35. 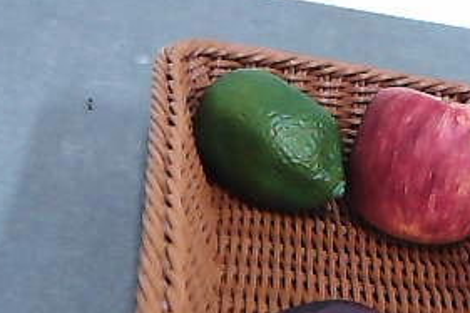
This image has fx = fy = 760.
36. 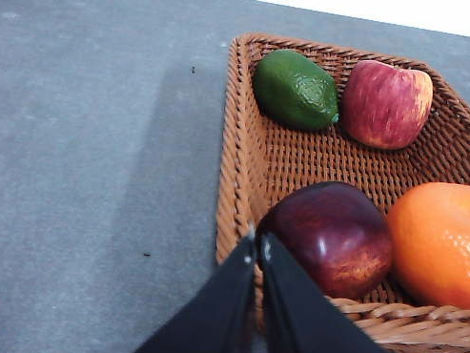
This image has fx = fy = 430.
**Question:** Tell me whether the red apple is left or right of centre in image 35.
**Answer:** Right.

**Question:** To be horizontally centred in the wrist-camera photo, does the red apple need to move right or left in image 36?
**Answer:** Left.

